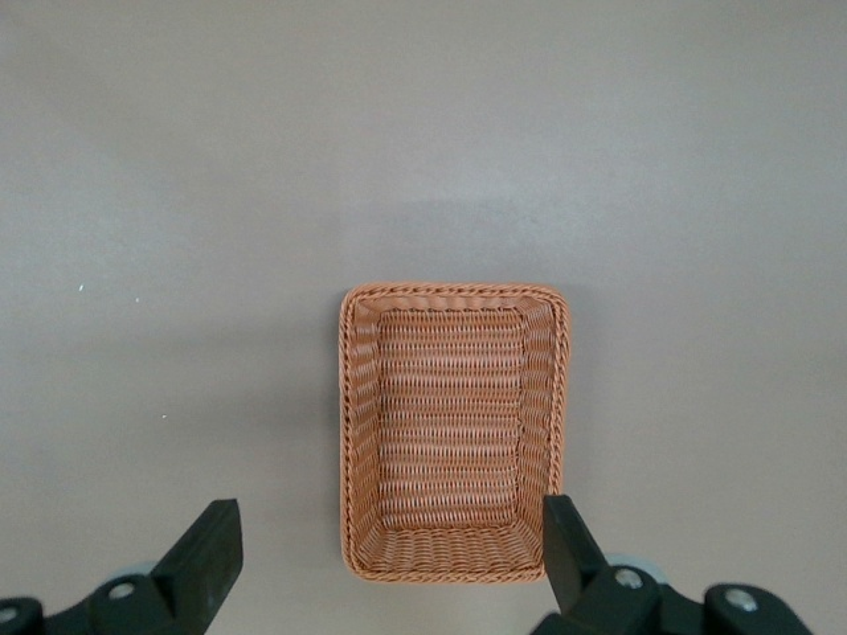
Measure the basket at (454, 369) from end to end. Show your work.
Physical size ≈ 33.5 cm
Edge pixels: (453, 285), (453, 581)
Size in pixels = 581 - 285 = 296 px
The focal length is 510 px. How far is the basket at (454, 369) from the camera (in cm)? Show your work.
Depth = focal length × physical size / size in pixels = 510 × 33.5 / 296 = 57.7 cm
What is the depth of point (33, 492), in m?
0.626
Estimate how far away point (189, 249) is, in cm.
59.1
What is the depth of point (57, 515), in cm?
63.1
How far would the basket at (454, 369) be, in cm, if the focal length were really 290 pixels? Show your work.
Depth = focal length × physical size / size in pixels = 290 × 33.5 / 296 = 32.8 cm
